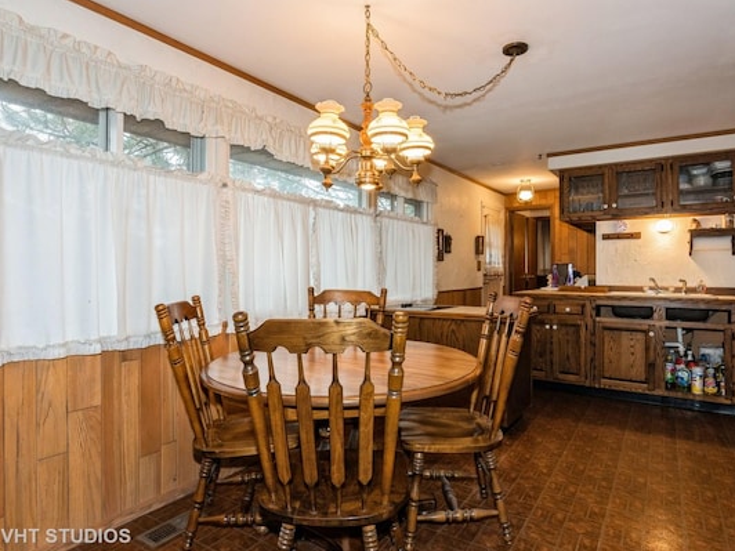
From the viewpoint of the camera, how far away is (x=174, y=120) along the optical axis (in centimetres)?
234

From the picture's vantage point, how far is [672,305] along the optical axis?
3772 mm

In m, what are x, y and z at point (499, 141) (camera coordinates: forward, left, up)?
(4.20, -1.23, 1.25)

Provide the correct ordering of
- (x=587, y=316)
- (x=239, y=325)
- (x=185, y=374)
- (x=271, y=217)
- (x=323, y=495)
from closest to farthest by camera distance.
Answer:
(x=239, y=325), (x=323, y=495), (x=185, y=374), (x=271, y=217), (x=587, y=316)

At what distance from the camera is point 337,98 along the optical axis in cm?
323

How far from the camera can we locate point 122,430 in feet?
7.11

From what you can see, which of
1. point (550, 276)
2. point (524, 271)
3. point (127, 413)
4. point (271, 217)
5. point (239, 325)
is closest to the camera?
point (239, 325)

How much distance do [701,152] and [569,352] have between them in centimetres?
212

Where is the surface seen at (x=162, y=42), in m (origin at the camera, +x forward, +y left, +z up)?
(2.36, 1.06, 1.21)

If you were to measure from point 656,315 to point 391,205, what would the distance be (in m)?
2.56

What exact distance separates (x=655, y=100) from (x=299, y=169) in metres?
2.59

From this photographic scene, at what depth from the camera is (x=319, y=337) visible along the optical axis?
4.01 feet

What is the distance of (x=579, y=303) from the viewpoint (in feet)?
13.6

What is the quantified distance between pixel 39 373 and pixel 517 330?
195 centimetres

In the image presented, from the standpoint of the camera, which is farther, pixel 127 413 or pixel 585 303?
pixel 585 303

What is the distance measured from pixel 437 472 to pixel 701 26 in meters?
2.56

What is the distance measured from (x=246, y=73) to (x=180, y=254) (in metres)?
1.24

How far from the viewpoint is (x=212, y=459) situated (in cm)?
180

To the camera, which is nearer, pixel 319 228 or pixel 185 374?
pixel 185 374

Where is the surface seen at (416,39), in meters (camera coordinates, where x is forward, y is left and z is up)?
(2.39, -0.26, 1.25)

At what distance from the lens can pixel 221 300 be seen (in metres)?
2.55

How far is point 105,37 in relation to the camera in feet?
6.97

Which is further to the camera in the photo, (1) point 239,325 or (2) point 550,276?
(2) point 550,276
